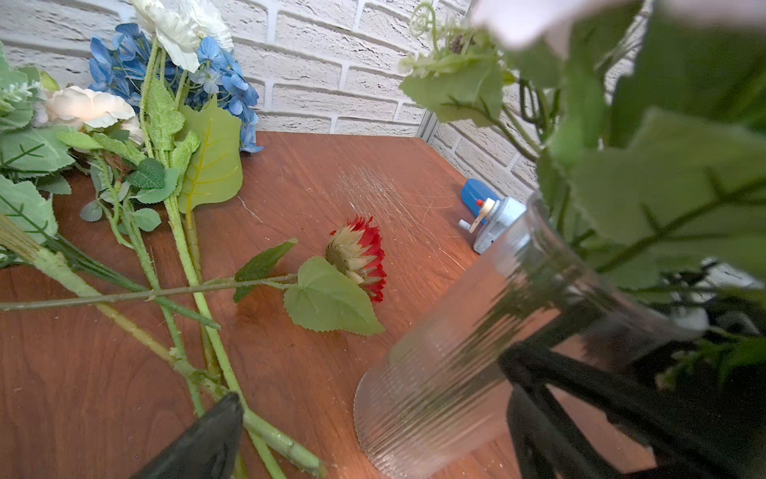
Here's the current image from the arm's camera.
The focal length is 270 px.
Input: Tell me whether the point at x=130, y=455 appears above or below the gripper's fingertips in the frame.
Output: Below
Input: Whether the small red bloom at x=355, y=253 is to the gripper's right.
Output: No
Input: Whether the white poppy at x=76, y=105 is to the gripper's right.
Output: No
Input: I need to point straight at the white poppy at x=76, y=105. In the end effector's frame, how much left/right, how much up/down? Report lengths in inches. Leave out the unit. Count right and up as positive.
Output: -11.1, 3.4
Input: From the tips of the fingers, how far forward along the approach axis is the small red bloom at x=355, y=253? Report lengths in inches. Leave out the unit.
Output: 6.4
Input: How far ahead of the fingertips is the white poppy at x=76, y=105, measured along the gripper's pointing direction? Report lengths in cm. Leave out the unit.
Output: 21.8
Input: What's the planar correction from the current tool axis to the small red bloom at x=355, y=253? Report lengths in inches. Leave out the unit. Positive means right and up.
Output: -0.8, -1.3
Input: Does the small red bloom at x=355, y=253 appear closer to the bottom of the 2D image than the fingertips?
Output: No
